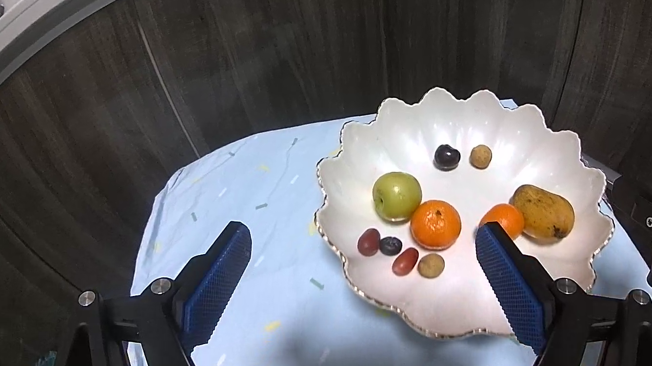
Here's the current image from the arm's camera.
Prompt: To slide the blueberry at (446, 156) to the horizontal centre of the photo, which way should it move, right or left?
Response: Left

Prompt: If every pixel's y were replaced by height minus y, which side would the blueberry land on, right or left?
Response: Right

